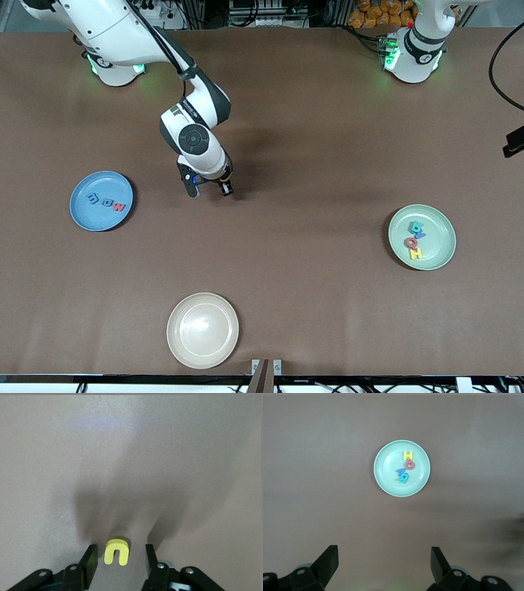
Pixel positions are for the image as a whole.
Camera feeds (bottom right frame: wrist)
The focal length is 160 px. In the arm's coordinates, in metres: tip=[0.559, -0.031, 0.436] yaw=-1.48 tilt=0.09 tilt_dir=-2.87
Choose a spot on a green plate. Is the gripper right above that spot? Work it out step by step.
Green plate: pixel (385, 482)
Where the gripper would land: (390, 491)
Gap right in the picture ≈ -0.016 m
Gap up in the picture ≈ 0.033 m
Picture right, in the arm's axes = (cos(yaw), sin(yaw)) = (cos(-1.48), sin(-1.48)) = (0.091, -0.996)
Picture up, in the arm's axes = (-sin(yaw), cos(yaw)) = (0.996, 0.091)
Move = gap right × picture right + gap up × picture up = -0.016 × (0.091, -0.996) + 0.033 × (0.996, 0.091) = (0.031, 0.019) m
New position = tip + move = (0.559, -0.031) + (0.031, 0.019) = (0.590, -0.012) m
Distance to move = √(0.031² + 0.019²) = 0.036 m
Lined up (within 0.02 m)? 0.036 ≥ 0.02, so no
